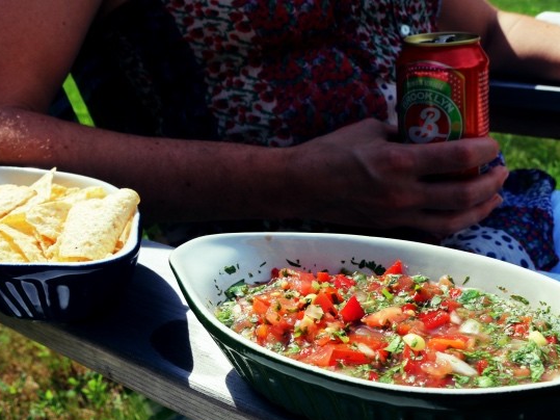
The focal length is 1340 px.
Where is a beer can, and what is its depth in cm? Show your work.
Pixel: (442, 87)
Edges: (436, 141), (447, 32)
Size in the image = sqrt((447 - 436)**2 + (141 - 32)**2) = 110 px
Real size ~ 7.7 cm
Depth = focal length * real size / size in the image = 1340 * 7.7 / 110 = 93.8 cm
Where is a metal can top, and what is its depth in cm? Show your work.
Pixel: (442, 38)
Edges: (404, 40), (480, 37)
Size in the image = sqrt((480 - 404)**2 + (40 - 37)**2) = 76 px
Real size ~ 5.5 cm
Depth = focal length * real size / size in the image = 1340 * 5.5 / 76 = 97.0 cm
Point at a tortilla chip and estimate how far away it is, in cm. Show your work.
Pixel: (96, 226)
Edges: (58, 259), (135, 192)
Size in the image = sqrt((135 - 58)**2 + (259 - 192)**2) = 102 px
Real size ~ 6.3 cm
Depth = focal length * real size / size in the image = 1340 * 6.3 / 102 = 82.8 cm
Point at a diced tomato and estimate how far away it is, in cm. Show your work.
Pixel: (385, 317)
Edges: (363, 321), (405, 313)
Size in the image = sqrt((405 - 363)**2 + (321 - 313)**2) = 43 px
Real size ~ 2.4 cm
Depth = focal length * real size / size in the image = 1340 * 2.4 / 43 = 74.8 cm
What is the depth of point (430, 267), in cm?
79.6
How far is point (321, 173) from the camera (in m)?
0.98
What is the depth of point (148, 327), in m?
0.83
